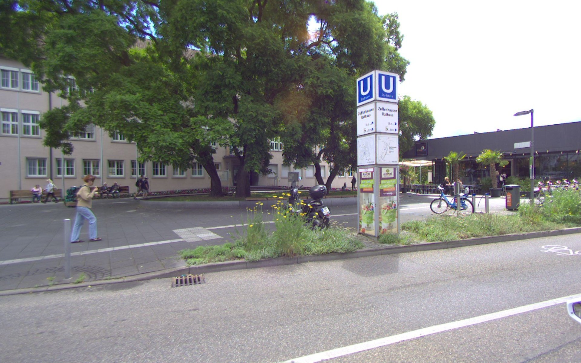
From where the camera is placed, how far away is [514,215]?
1014 centimetres

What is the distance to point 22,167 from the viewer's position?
80.7 feet

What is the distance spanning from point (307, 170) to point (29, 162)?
29.7 m

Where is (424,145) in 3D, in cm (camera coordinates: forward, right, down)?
(2471, 1092, -305)

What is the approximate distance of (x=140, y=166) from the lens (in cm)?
2960

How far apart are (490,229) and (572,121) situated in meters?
15.6

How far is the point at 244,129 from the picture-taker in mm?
11345

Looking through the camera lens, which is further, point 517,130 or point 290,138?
point 517,130

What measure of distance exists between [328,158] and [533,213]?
975 cm

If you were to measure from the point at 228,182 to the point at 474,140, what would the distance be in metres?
24.2

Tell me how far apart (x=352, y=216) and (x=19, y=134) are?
93.3ft

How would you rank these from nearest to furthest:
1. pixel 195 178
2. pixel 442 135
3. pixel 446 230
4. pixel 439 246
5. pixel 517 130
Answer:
1. pixel 439 246
2. pixel 446 230
3. pixel 517 130
4. pixel 442 135
5. pixel 195 178

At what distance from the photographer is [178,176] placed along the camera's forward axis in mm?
31190

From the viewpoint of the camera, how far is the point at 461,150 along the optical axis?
74.0 ft

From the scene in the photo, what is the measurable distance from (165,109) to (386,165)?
9357 mm

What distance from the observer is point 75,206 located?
284 inches

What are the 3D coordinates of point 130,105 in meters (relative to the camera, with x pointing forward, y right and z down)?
(10.44, -5.68, -2.65)

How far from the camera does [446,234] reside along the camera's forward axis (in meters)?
7.52

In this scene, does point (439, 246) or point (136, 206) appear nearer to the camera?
point (439, 246)

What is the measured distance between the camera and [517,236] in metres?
8.47

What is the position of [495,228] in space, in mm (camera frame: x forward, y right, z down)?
(8335, 5681, 1210)

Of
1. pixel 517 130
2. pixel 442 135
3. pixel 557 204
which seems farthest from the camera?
pixel 442 135

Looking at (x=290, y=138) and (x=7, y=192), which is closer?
(x=290, y=138)
